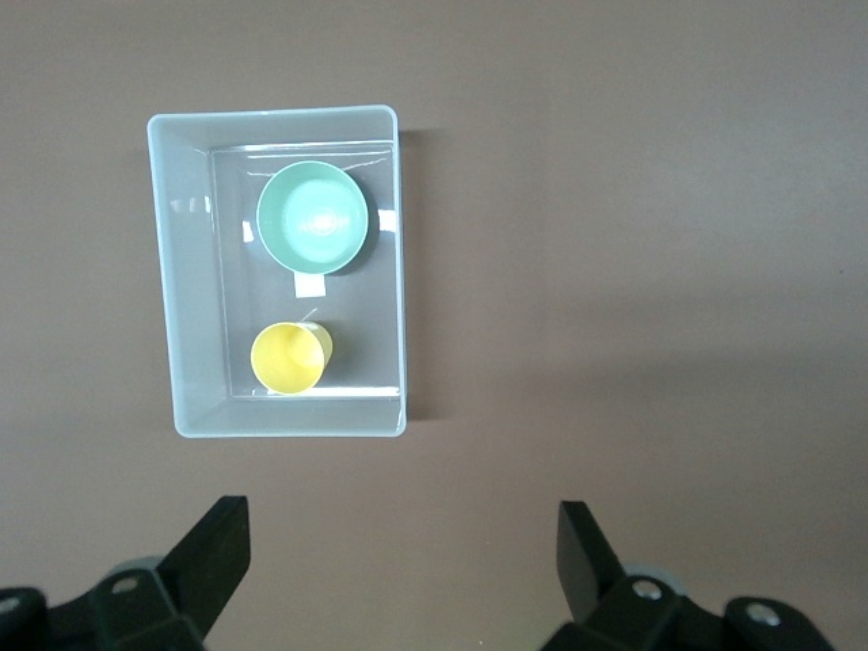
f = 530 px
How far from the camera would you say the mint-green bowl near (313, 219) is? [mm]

602 mm

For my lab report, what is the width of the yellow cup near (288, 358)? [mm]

81 mm

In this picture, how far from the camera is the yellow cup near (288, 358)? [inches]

22.5 in

